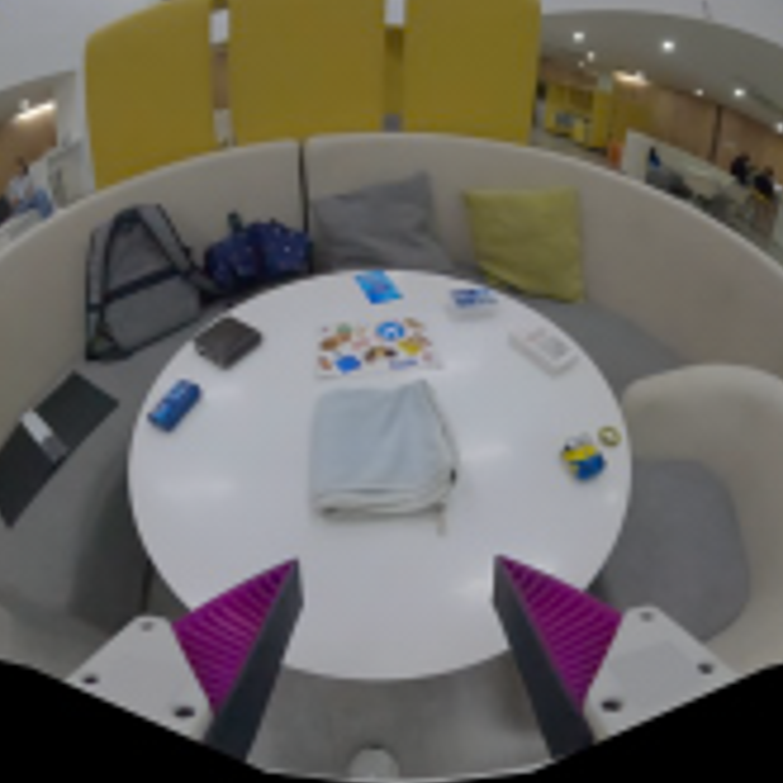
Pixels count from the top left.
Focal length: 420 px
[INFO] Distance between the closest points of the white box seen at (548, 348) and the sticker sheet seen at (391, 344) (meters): 0.145 meters
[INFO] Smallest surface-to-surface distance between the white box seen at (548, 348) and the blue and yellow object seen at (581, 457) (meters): 0.161 meters
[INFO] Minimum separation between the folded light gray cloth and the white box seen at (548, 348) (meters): 0.231 meters
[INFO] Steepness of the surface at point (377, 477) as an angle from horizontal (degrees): 2°
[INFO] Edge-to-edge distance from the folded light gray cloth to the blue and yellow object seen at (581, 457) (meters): 0.169 meters
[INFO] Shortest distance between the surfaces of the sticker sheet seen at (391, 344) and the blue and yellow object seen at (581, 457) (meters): 0.266 meters
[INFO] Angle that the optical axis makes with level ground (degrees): 45°
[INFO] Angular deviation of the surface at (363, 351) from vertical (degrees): 89°
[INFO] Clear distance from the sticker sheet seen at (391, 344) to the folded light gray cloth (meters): 0.069 meters
